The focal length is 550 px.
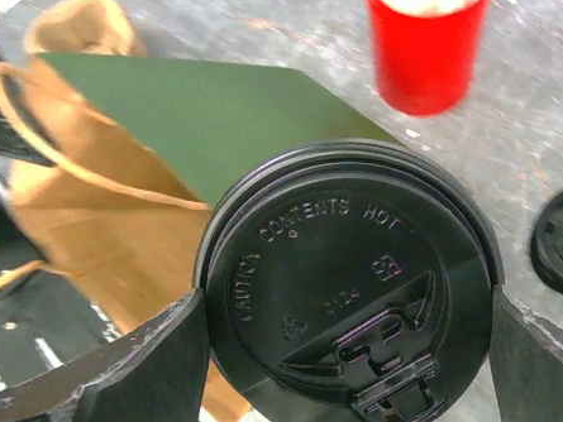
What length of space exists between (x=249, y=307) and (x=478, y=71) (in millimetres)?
522

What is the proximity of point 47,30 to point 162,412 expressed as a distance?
0.592 metres

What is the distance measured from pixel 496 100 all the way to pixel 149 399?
0.550 meters

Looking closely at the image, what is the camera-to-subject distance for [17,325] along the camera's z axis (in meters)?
0.586

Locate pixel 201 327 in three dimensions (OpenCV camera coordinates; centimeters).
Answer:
(-1.9, 2.8, 13.4)

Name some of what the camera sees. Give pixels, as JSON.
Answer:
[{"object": "paper bag", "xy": [191, 114]}]

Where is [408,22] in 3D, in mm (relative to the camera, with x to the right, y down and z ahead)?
(106, -157, 452)

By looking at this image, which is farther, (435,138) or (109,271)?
(435,138)

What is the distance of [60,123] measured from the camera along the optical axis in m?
0.374

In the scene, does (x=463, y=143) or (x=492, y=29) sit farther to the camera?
(x=492, y=29)

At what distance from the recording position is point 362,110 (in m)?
0.593

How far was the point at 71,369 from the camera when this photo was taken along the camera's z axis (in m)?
0.097

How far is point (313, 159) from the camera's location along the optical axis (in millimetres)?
137

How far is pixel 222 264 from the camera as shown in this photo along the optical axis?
142 millimetres

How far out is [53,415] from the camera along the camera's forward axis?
72mm

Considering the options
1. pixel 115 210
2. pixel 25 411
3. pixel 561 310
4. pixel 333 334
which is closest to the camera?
pixel 25 411

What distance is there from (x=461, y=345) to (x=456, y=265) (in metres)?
0.022

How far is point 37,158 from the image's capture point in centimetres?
37.3
